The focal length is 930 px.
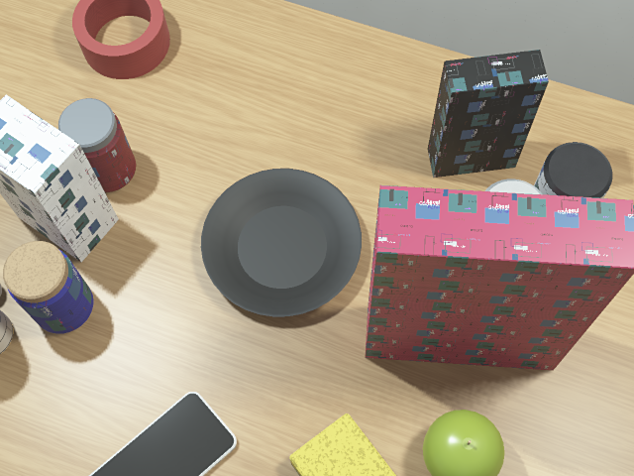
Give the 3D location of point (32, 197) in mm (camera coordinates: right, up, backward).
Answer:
(-265, 37, -862)

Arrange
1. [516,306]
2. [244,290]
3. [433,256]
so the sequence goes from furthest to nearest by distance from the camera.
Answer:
[244,290], [516,306], [433,256]

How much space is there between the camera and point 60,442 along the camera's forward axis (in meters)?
0.919

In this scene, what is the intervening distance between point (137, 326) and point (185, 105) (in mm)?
268

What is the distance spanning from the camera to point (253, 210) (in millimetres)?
1007

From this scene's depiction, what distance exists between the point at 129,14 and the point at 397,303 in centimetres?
54.8

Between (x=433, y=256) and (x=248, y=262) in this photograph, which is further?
(x=248, y=262)

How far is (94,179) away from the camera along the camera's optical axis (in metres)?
0.918

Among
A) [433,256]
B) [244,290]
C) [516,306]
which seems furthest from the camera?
[244,290]

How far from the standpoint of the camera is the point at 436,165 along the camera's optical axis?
99.7 centimetres

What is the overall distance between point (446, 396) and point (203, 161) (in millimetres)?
371

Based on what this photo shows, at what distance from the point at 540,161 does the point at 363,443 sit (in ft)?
1.241

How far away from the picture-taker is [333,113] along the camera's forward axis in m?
1.060

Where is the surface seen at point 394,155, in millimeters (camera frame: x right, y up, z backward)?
(87, 93, -1038)

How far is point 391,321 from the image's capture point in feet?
2.729

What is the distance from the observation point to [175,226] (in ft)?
3.308

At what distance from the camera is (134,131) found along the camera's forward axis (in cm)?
105.6

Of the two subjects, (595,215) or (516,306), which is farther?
(516,306)

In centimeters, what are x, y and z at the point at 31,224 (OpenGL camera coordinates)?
(-30.8, 1.4, -99.9)

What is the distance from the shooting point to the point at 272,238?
996 millimetres

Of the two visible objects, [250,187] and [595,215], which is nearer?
[595,215]

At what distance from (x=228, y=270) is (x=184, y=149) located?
16.1cm

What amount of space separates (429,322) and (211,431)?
0.249m
